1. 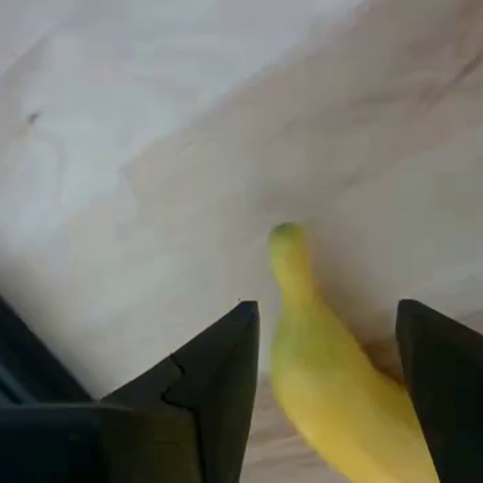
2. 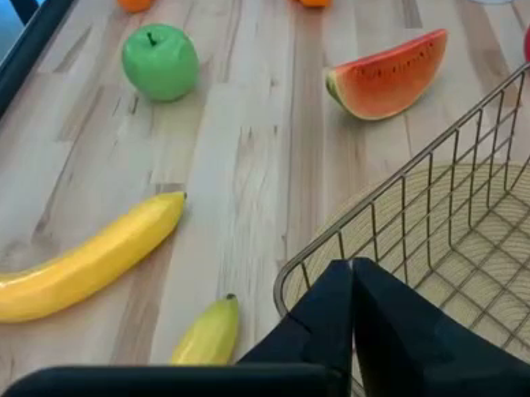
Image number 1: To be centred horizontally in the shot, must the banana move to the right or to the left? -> left
